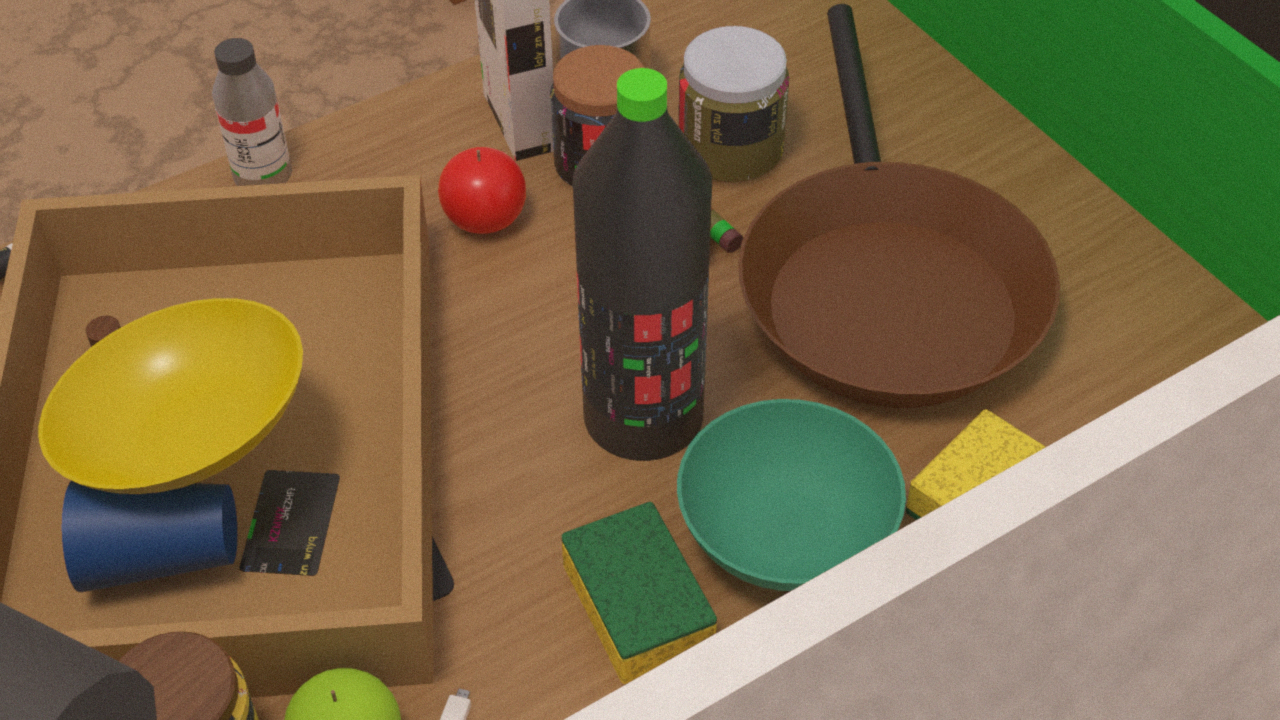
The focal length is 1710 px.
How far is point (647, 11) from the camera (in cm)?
143.8
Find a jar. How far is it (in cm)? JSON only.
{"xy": [735, 101], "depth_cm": 134.5}
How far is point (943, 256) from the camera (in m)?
1.352
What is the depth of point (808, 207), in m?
1.356
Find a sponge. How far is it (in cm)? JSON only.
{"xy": [637, 590], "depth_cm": 111.1}
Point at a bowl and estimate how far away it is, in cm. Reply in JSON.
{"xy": [788, 491], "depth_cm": 120.3}
